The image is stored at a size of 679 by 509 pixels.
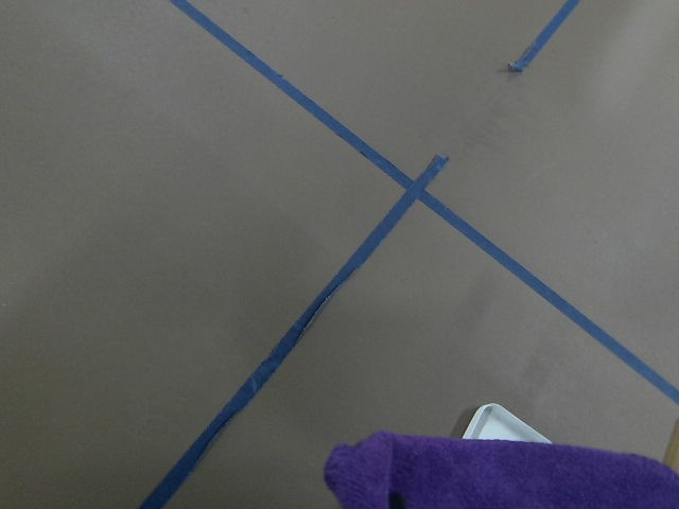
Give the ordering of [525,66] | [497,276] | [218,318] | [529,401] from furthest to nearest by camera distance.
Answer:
1. [525,66]
2. [497,276]
3. [529,401]
4. [218,318]

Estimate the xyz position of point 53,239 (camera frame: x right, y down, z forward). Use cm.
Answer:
(-17.8, -1.1, 30.6)

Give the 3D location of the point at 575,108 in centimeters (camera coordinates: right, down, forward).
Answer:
(20.6, -13.0, 43.1)

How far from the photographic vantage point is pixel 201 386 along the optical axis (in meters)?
0.295

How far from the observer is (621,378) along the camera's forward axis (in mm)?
353

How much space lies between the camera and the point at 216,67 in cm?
37.1

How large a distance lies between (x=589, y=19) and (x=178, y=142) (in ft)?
1.326

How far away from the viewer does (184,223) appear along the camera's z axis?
0.326 meters

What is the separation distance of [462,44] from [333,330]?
279 millimetres

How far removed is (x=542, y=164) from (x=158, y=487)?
0.359 metres

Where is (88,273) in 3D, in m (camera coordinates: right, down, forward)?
(-0.155, 0.010, 0.304)

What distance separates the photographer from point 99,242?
31.1 centimetres

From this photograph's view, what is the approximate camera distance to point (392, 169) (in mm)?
372

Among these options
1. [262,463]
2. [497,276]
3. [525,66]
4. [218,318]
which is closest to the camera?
[262,463]

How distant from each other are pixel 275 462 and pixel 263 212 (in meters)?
0.160

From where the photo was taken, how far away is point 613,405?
1.130 ft

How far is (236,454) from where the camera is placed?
28.6cm

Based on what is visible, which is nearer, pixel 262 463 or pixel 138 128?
pixel 262 463

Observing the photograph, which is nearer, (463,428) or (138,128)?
(463,428)

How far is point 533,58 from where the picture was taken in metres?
0.440

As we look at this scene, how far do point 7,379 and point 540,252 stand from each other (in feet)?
1.180

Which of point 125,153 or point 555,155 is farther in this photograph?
point 555,155

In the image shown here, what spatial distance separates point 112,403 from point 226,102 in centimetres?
21.8
